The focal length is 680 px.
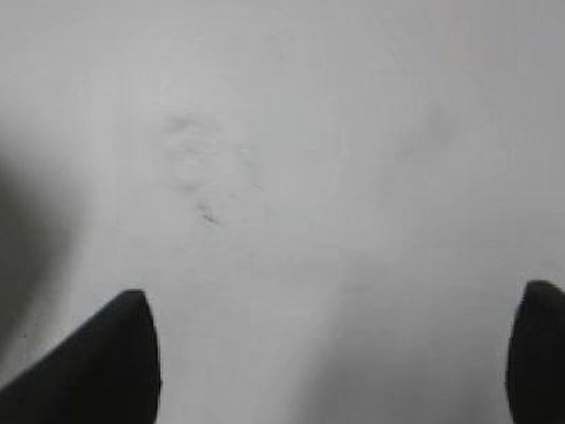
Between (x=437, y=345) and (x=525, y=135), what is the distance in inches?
4.12

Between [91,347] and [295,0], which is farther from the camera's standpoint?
[295,0]

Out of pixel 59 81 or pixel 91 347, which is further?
pixel 59 81

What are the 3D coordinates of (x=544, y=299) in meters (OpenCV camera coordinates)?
(0.043, 0.014, 0.110)

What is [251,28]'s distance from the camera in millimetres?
314

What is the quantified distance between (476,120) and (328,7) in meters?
0.086

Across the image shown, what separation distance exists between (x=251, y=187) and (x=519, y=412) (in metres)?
0.213

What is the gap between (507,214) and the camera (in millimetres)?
308

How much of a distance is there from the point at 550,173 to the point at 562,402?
234 millimetres

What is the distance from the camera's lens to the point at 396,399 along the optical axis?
308 mm

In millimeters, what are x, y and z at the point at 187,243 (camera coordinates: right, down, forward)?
(-42, 14, 314)

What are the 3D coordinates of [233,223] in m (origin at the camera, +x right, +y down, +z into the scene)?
(-0.022, 0.005, 0.313)

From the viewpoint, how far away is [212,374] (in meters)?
0.311

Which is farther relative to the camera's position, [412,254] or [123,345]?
[412,254]

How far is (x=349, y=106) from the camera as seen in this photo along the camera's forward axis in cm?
31.2

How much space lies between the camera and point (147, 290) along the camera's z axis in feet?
1.029

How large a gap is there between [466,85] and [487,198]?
5.3 cm

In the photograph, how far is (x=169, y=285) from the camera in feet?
1.028

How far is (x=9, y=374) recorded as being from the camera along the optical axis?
315mm

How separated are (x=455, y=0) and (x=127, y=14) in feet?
0.492

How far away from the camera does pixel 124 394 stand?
0.107m
